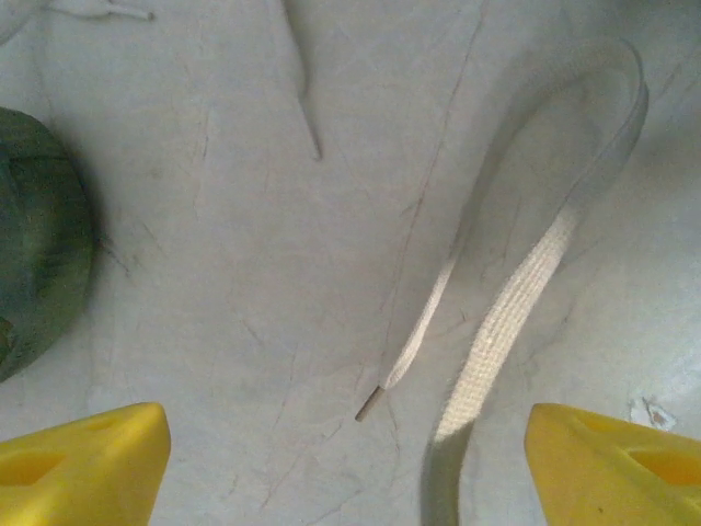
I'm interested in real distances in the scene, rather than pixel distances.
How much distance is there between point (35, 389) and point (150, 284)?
0.118m

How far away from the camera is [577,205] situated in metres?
0.116

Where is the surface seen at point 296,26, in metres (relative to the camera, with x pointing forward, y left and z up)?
(0.132, 0.015, 0.073)

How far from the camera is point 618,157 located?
0.359 feet

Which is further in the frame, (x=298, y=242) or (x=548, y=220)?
(x=298, y=242)

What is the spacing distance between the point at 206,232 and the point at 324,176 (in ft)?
0.178

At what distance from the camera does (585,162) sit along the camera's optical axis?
11.3 cm

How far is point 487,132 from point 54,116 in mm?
174

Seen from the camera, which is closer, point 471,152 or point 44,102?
point 471,152

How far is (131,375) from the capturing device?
0.200 m

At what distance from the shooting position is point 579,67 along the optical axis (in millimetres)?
108

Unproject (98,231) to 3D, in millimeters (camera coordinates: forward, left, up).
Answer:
(185, 107, 14)

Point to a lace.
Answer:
[515,307]

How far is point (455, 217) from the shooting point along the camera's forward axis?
0.422ft

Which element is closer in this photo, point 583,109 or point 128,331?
point 583,109

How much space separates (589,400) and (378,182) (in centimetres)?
9.1

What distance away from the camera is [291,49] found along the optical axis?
5.28 inches

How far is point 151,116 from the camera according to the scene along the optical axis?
6.30 inches
